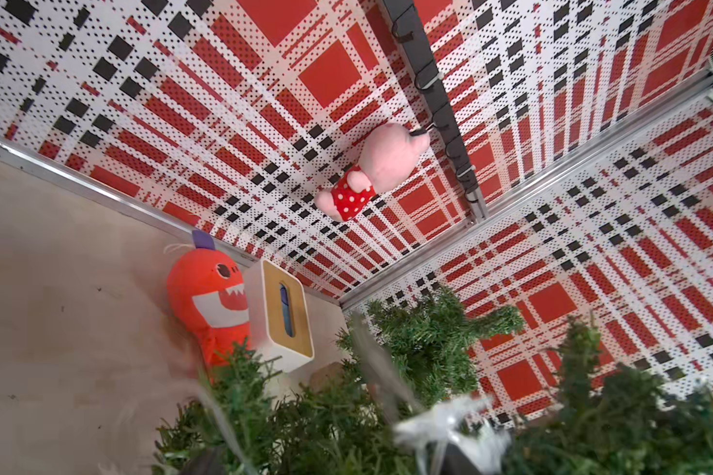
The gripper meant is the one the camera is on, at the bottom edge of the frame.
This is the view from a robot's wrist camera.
[request] Looking at the gripper, is the orange plush toy at <207, 298> off to its left or its right?
[reply] left
[request] Tell me whether the jaws would still fall short of the orange plush toy at <207, 298> once pushed 50 cm along their axis.
[reply] nope
